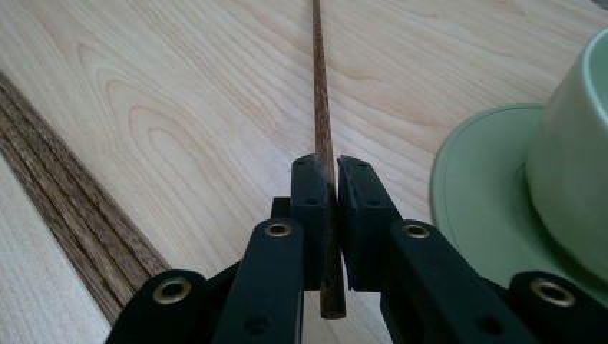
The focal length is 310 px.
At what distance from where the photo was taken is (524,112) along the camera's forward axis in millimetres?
186

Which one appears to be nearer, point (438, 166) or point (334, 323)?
point (334, 323)

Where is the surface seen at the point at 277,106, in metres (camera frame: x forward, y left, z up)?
(0.185, 0.015, 0.039)

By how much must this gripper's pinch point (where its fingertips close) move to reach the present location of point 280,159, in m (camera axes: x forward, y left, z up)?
(0.052, 0.021, 0.013)

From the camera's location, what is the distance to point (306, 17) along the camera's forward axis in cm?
23.7

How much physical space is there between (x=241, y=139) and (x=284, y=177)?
3.4 cm

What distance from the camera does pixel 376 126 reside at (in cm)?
18.0

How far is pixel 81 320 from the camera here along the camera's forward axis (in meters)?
0.119

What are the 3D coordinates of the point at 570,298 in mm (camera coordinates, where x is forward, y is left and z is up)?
(55, -47, -23)

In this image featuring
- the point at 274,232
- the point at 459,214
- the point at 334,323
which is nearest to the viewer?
the point at 274,232

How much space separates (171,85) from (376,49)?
5.51 inches

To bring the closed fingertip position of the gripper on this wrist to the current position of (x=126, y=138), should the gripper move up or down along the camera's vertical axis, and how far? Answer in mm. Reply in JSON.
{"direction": "up", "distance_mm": 25}

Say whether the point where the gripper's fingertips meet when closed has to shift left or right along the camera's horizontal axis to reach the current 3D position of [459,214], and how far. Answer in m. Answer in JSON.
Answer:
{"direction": "right", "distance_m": 0.065}

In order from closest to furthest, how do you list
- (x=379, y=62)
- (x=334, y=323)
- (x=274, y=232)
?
1. (x=274, y=232)
2. (x=334, y=323)
3. (x=379, y=62)

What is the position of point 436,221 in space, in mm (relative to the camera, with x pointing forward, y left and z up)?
(146, -62, -23)

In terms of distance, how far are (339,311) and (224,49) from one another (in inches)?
7.45

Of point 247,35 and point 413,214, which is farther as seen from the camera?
point 247,35

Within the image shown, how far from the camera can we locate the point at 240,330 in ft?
0.154

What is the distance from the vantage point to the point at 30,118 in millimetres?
169

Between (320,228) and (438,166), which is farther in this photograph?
(438,166)

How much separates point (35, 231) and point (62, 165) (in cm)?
3.4

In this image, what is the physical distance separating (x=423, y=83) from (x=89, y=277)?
208 millimetres

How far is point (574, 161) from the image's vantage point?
103 millimetres

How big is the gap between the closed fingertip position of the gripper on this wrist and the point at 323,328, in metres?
0.056

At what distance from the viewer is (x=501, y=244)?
0.139 meters

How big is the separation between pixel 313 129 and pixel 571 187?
115 mm

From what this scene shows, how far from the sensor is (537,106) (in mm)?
191
